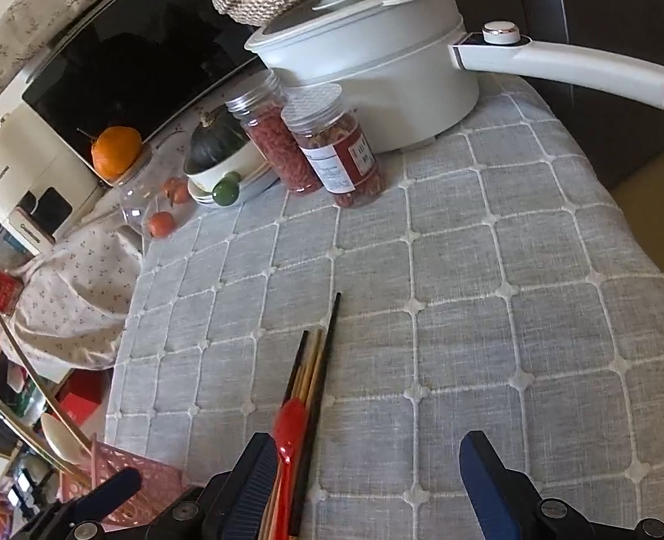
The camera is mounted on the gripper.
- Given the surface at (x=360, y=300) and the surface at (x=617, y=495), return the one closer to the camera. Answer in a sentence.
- Of the surface at (x=360, y=300) and the surface at (x=617, y=495), the one in front from the camera's view is the surface at (x=617, y=495).
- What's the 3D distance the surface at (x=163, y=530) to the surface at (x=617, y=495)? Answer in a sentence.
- As the crow flies, the surface at (x=163, y=530) to the surface at (x=617, y=495) is 228 millimeters.
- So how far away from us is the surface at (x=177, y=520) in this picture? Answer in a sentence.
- The surface at (x=177, y=520) sits 61 millimeters from the camera.
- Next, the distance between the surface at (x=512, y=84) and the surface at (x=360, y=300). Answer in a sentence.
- The vector from the surface at (x=512, y=84) to the surface at (x=360, y=300) has a length of 355 millimeters.
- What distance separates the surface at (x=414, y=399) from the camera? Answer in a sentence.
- The surface at (x=414, y=399) sits 233 millimeters from the camera.
